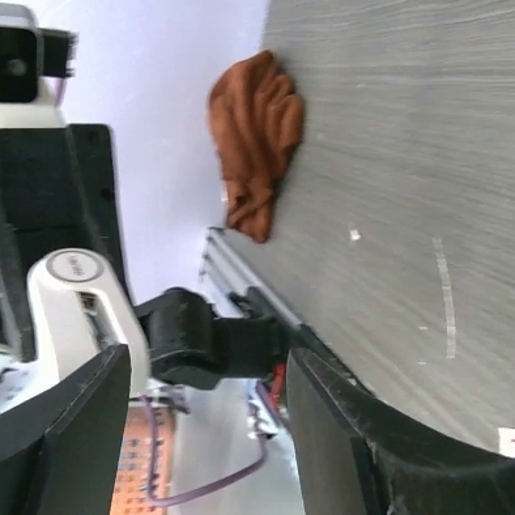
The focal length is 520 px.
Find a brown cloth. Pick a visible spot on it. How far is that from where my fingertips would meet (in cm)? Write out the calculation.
Where the fingertips would meet: at (207, 357), depth ≈ 14.9 cm
Brown cloth: at (255, 107), depth ≈ 54.0 cm
Forward = object depth − fingertip depth = 54.0 − 14.9 = 39.1 cm
Right of the fingertips ≈ 4.5 cm
Down from the fingertips ≈ -21.6 cm
Straight-line distance = √(forward² + right² + down²) = √(39.1² + 4.5² + (-21.6)²) = 44.9 cm
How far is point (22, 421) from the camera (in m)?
0.089
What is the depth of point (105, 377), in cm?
11.5
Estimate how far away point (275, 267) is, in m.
0.574
